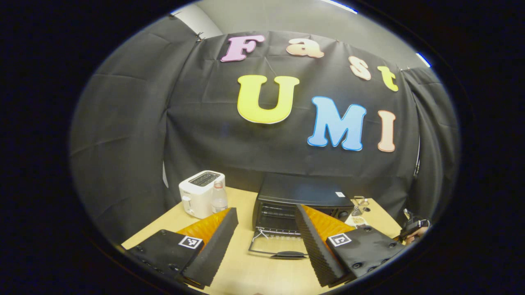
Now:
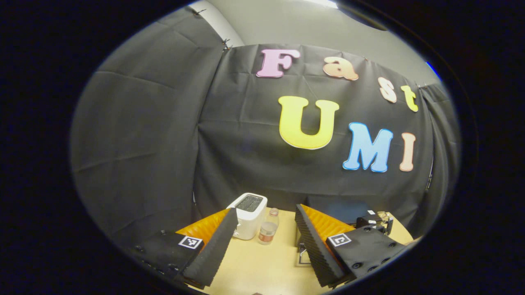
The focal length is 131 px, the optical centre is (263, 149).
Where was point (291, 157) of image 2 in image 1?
[251, 133]
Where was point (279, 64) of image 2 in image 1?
[243, 49]
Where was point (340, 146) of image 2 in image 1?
[303, 121]
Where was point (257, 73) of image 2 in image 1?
[222, 59]
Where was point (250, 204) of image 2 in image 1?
[206, 180]
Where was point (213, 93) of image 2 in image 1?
[181, 80]
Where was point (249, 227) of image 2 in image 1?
[200, 203]
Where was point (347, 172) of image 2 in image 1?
[313, 149]
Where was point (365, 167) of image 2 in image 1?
[334, 144]
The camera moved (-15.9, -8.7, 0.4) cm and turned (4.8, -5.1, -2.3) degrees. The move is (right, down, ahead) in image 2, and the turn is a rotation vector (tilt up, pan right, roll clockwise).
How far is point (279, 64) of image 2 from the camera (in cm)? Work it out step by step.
In image 1: (243, 49)
Lens distortion: too large to triangulate
Depth: about 73.7 cm
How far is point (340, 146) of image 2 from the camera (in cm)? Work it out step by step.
In image 1: (303, 121)
Lens distortion: too large to triangulate
Depth: about 64.7 cm
